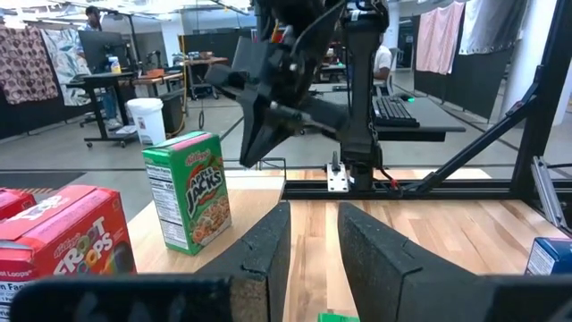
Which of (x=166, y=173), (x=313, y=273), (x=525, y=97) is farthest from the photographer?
(x=525, y=97)

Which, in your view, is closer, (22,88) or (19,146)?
(19,146)

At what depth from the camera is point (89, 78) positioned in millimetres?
3611

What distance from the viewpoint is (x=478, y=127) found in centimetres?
396.1

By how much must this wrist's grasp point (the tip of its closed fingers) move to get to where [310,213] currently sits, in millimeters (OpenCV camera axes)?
(40, 93, 547)

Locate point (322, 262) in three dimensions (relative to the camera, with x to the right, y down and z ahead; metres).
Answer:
(0.059, 0.172, 0.505)

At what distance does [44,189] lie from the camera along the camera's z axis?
9.190ft

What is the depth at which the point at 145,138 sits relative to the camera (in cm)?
390.9

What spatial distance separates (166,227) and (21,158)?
4.642 metres

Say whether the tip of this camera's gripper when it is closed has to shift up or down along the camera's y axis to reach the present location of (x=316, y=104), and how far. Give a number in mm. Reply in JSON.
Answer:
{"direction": "up", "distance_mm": 81}

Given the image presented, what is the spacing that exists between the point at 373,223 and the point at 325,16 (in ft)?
0.975

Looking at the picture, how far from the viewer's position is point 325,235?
576mm

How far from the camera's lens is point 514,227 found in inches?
22.24

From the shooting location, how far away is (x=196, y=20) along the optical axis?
5.272 metres

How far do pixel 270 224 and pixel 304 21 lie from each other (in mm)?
282

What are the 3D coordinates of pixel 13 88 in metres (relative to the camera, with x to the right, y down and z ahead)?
(-4.229, -1.149, 4.413)

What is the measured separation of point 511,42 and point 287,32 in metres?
4.489

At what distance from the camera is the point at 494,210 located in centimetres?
62.4

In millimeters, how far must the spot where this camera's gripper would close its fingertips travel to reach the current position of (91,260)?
155

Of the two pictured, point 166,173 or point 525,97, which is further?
point 525,97

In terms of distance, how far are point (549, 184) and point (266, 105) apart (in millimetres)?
631

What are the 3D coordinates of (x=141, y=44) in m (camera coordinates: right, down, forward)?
(-2.511, -2.040, 4.907)

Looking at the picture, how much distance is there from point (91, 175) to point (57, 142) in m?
1.790

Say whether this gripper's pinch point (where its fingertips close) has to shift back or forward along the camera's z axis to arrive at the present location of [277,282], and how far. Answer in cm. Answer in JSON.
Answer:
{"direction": "back", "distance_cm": 3.8}

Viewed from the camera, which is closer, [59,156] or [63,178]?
[63,178]

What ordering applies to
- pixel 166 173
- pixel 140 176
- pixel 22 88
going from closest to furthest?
pixel 166 173, pixel 140 176, pixel 22 88

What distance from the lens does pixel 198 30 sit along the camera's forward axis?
5.377m
